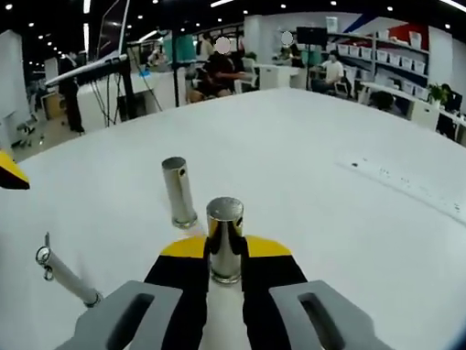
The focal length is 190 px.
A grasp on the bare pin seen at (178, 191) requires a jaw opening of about 0.8 in.
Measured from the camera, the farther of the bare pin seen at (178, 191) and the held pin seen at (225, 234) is the bare pin.
